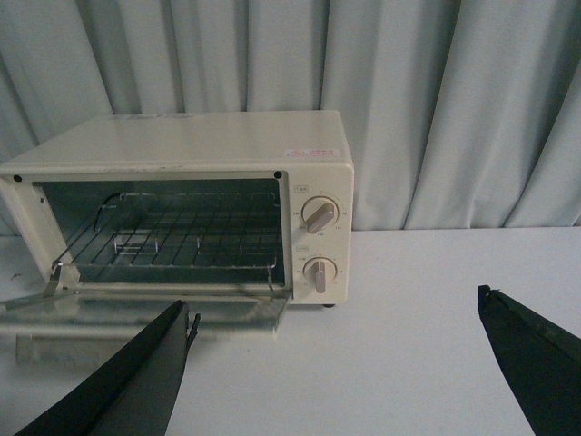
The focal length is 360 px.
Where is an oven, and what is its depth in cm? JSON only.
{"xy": [219, 213], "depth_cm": 51.6}
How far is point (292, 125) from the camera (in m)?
0.416
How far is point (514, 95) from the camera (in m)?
0.449
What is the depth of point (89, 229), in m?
0.448
